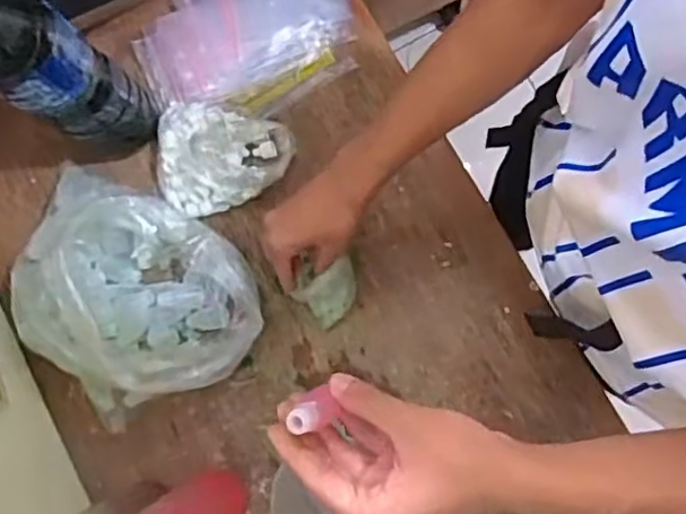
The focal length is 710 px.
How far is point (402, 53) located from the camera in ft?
5.000

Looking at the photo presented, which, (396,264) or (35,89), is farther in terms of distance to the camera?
(396,264)

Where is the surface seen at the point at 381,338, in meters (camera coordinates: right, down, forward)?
(0.042, 0.082, 0.750)

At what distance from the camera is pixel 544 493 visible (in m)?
0.416

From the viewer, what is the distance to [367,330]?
29.61 inches

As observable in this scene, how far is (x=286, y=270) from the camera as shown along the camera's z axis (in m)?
0.726

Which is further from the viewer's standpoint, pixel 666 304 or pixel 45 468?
pixel 45 468

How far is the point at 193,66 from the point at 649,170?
21.87 inches

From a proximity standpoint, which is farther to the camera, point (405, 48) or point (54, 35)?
point (405, 48)

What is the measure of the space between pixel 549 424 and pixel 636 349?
298 mm

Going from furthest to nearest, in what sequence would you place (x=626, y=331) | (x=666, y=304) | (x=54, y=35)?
(x=54, y=35)
(x=626, y=331)
(x=666, y=304)

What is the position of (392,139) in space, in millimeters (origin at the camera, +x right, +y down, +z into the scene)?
(42, -97, 571)

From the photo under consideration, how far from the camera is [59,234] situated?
73.4 cm

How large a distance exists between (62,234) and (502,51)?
0.474 m

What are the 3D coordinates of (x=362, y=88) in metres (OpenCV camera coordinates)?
(0.022, -0.189, 0.777)

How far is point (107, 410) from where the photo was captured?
0.759 meters

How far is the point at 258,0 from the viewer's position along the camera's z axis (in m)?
0.788

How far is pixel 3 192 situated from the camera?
31.75 inches

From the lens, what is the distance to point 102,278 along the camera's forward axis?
0.766 m

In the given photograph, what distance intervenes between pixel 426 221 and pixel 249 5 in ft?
1.042

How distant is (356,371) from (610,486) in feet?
1.175

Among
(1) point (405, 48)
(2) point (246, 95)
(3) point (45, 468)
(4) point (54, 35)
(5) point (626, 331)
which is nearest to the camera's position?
(5) point (626, 331)

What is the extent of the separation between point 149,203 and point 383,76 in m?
0.284
